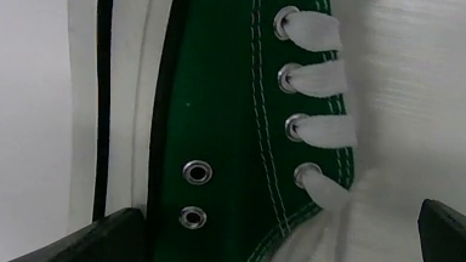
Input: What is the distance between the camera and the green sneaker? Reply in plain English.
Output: 144 mm.
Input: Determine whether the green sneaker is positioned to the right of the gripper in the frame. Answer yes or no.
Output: no
